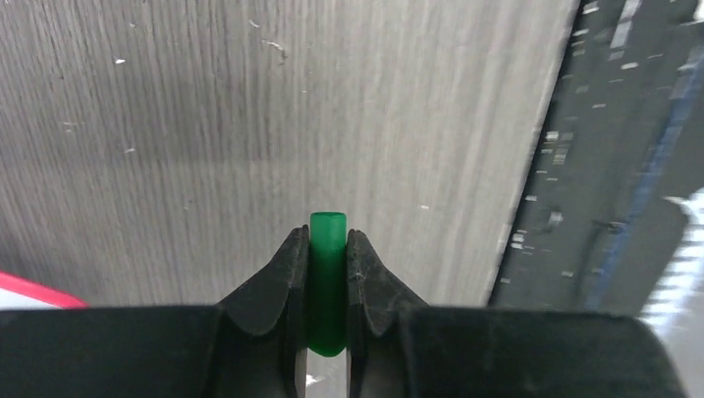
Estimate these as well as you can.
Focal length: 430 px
Does the spot at pixel column 72, row 76 fall at a range of less than 30 cm from the camera?
[a] Yes
[b] No
Answer: a
If you measured from the camera, would the spot at pixel column 663, row 146 or the spot at pixel column 631, row 296 be closer?
[a] the spot at pixel column 663, row 146
[b] the spot at pixel column 631, row 296
Answer: a
Please tell me the depth of the spot at pixel column 344, row 164 as seen from the camera.
[a] 18 cm
[b] 11 cm
Answer: a
What distance separates the spot at pixel column 536, row 134 from the camera?
[a] 9 cm
[b] 20 cm
Answer: b
I'm trying to figure out if the spot at pixel column 337, row 98 or the spot at pixel column 569, row 175 is closer to the camera. Which?
[a] the spot at pixel column 337, row 98
[b] the spot at pixel column 569, row 175
Answer: a
What's the straight distance from the spot at pixel column 337, row 98 over to the spot at pixel column 663, row 146?
[a] 16 cm
[b] 9 cm
Answer: a
